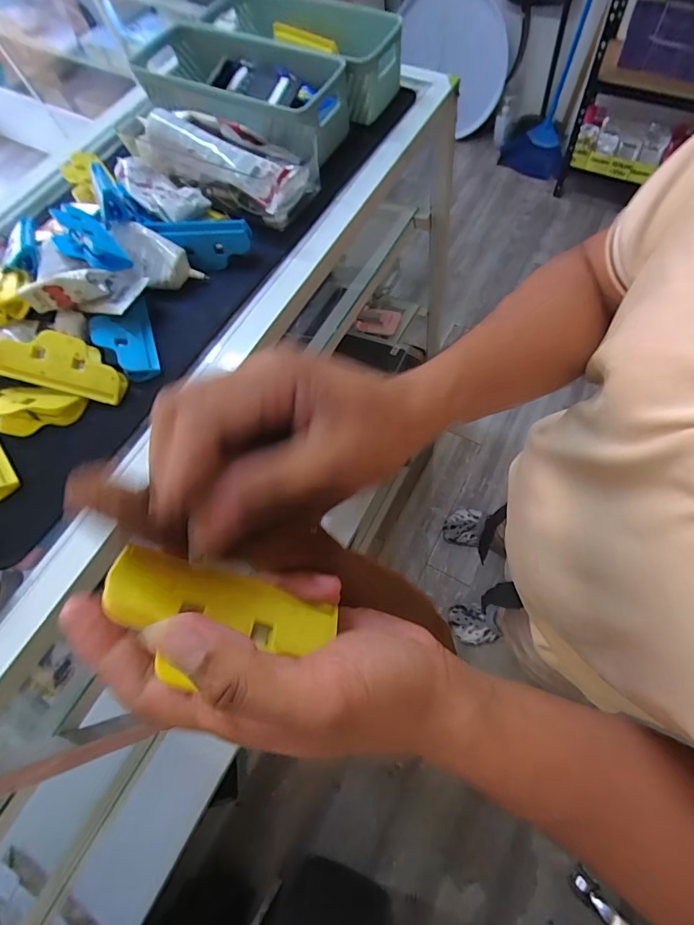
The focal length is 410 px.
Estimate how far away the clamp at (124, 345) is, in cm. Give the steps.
Opposite edges: (134, 303), (154, 378)
Physical size ≈ 7.1 cm
Apparent size = √((154 - 134)² + (378 - 303)²) = 78 px
Distance = focal length · physical size / apparent size = 410 · 7.1 / 78 = 37.3 cm
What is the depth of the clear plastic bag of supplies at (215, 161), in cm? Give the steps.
Opposite edges: (140, 120), (319, 186)
Physical size ≈ 20.0 cm
Apparent size = √((319 - 140)² + (186 - 120)²) = 191 px
Distance = focal length · physical size / apparent size = 410 · 20.0 / 191 = 42.9 cm
